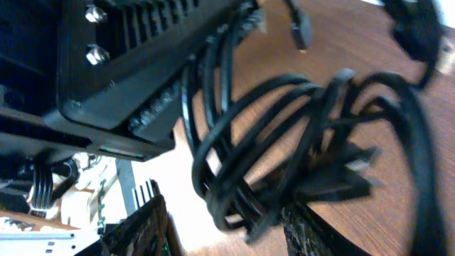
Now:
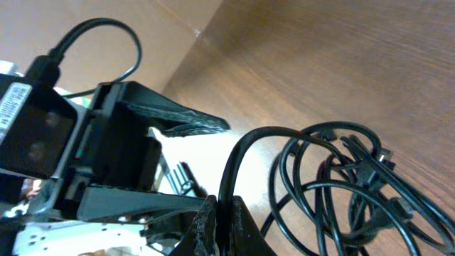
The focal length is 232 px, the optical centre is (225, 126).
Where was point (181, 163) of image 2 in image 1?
[150, 181]
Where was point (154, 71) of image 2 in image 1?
hidden
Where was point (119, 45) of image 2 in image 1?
hidden
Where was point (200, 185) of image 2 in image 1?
[166, 210]
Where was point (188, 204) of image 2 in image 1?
moved
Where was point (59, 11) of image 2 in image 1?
out of view
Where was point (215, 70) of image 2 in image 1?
hidden
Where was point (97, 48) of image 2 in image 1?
hidden
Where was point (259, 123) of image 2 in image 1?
hidden
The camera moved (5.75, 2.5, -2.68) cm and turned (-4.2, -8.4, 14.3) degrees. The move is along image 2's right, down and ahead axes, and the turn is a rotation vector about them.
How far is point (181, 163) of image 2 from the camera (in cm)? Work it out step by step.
Match in image 1: (150, 181)
Lens distortion: small
Without the rotation = (150, 181) rotated by (4.2, 8.4, -14.3) degrees = (200, 174)
Disparity in x = 200 − 181 = 19 px
Pixels from centre = 200 − 225 = -25 px
Depth = (focal length × move right − pixels from centre × move ahead) / disparity = (232 × 5.75 − (-25) × (-2.68)) / 19 = (1334 − 67) / 19 = 1267 / 19 = 66.7 cm
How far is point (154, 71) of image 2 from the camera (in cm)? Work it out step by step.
Match in image 1: hidden, so can't triangulate
Depth ≈ 86.7 cm
